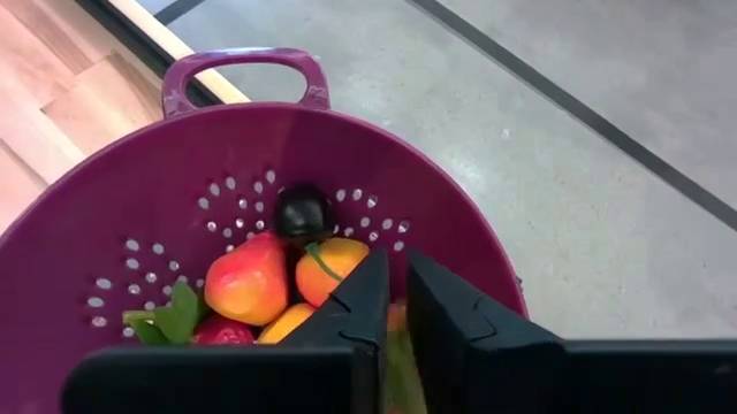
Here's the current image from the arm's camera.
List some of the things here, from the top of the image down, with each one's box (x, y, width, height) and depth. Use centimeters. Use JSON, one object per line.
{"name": "purple colander", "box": [0, 48, 526, 366], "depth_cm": 13.0}
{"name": "red and yellow fruit", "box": [204, 232, 84, 93], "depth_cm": 13.2}
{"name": "red and yellow fruit", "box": [296, 238, 74, 69], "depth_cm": 13.6}
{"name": "green leaf", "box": [153, 282, 49, 63], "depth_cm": 12.9}
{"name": "red fruit", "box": [192, 314, 62, 31], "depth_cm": 13.2}

